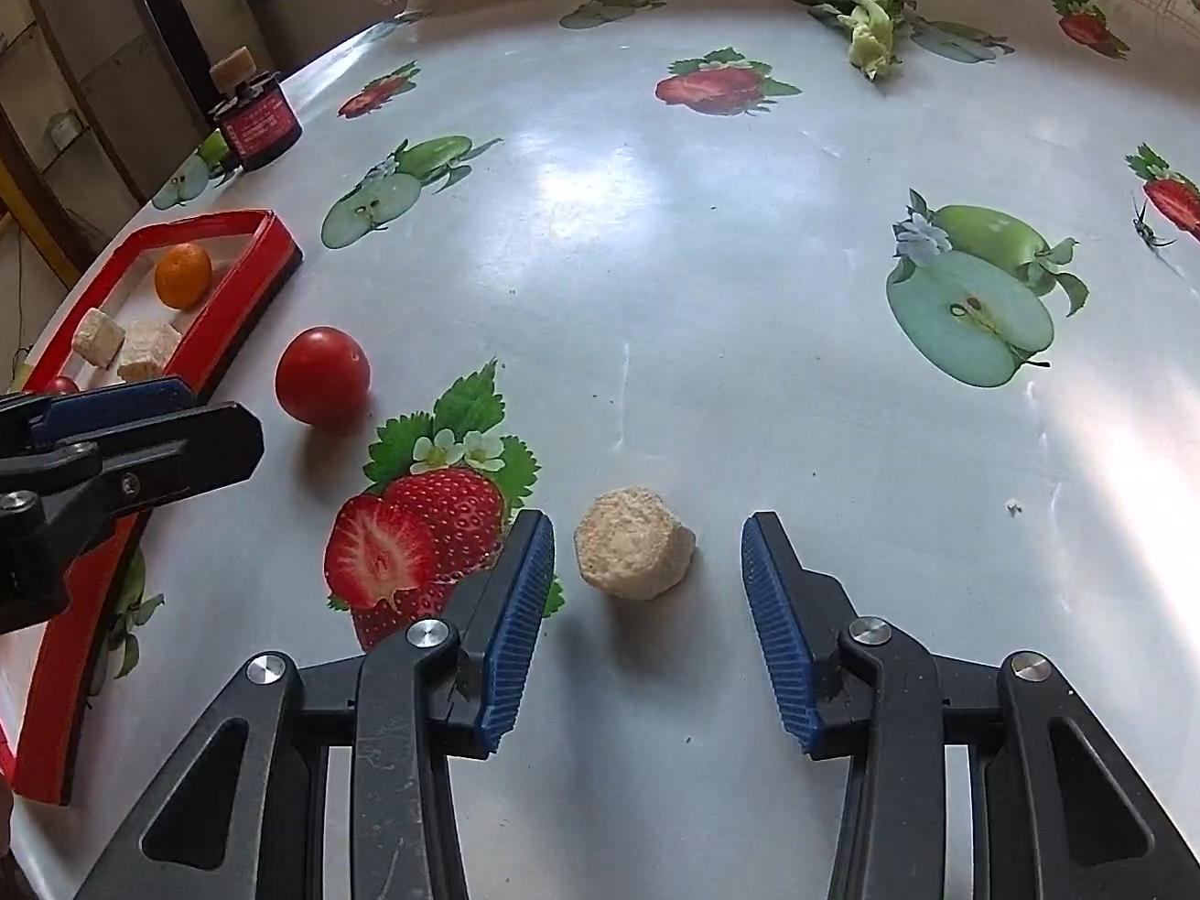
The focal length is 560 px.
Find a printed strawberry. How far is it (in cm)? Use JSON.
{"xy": [420, 529], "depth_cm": 14.4}
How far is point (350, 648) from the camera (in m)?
0.124
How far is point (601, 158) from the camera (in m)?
0.236
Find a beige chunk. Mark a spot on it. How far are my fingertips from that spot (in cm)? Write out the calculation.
Where the fingertips would meet: at (649, 535), depth ≈ 12.9 cm
Beige chunk: at (635, 543), depth ≈ 11.5 cm
Forward = object depth - fingertip depth = 11.5 - 12.9 = -1.4 cm
Right of the fingertips ≈ -0.3 cm
Down from the fingertips ≈ -0.2 cm
Distance = √(forward² + right² + down²) = √((-1.4)² + (-0.3)² + (-0.2)²) = 1.4 cm
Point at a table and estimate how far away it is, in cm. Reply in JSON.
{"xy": [722, 263], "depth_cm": 18.6}
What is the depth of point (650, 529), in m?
0.116
